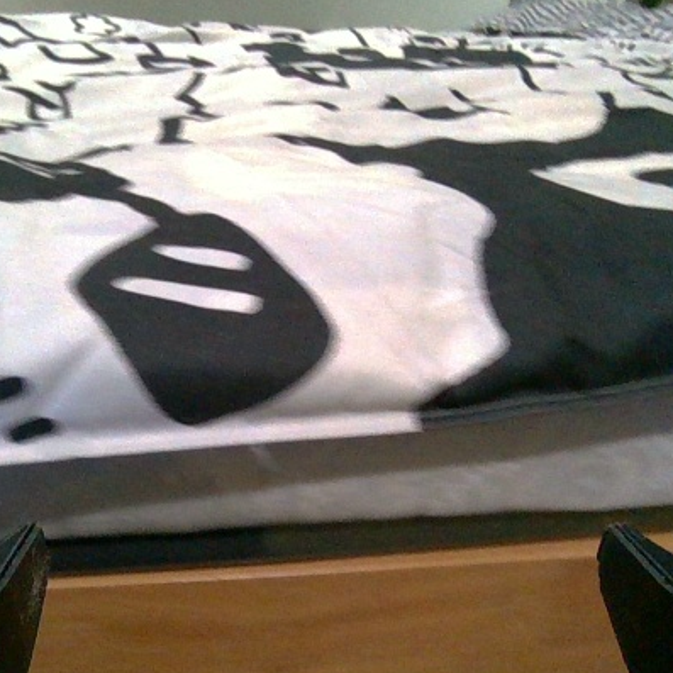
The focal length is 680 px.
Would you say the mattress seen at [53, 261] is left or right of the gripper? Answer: left
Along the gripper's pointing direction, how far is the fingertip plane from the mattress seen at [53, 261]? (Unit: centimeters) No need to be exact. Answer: 13 centimetres
